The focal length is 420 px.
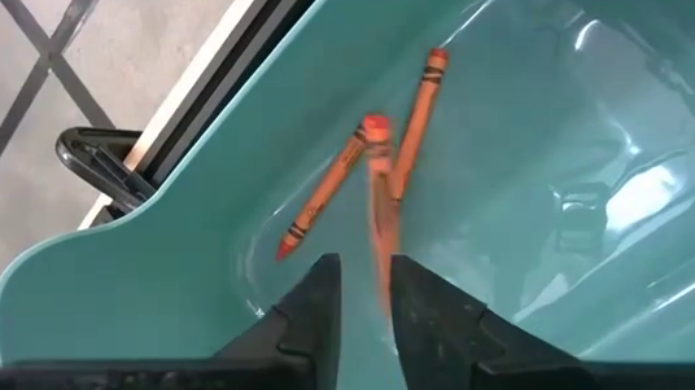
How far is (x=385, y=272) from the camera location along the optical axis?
0.209 m

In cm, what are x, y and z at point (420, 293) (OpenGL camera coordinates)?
(1.4, -1.9, -8.1)

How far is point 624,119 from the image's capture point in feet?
0.575

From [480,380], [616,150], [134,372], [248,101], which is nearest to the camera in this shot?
[134,372]

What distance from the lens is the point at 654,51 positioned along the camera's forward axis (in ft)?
0.556

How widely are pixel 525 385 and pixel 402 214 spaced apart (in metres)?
0.162

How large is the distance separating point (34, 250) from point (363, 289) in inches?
5.61

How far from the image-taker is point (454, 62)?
19.3 cm

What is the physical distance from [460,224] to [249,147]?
0.339 ft

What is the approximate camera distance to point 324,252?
0.722 ft

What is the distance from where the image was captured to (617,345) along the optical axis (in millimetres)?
184

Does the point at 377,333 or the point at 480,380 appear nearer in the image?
the point at 480,380

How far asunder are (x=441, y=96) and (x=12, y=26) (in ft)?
5.978

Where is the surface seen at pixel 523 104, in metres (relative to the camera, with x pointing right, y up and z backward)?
(0.076, 0.039, -0.186)

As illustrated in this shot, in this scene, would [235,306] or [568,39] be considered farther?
[235,306]

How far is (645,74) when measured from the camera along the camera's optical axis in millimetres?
171

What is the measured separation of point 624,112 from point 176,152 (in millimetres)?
216

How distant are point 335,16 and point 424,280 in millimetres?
95

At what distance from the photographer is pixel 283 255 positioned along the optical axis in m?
0.224

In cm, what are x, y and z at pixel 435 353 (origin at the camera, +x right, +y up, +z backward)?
(1.5, -2.7, -7.2)

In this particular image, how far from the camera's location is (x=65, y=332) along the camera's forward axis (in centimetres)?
14.4

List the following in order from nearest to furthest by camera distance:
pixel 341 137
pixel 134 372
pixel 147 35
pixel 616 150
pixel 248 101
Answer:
pixel 134 372, pixel 248 101, pixel 616 150, pixel 341 137, pixel 147 35

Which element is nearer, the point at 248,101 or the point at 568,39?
the point at 248,101
